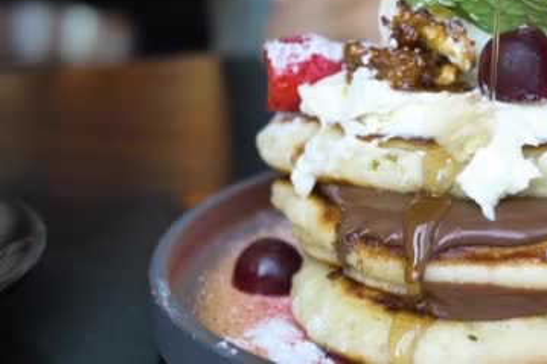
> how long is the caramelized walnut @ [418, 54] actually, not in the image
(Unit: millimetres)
Roughly 31mm at its longest.
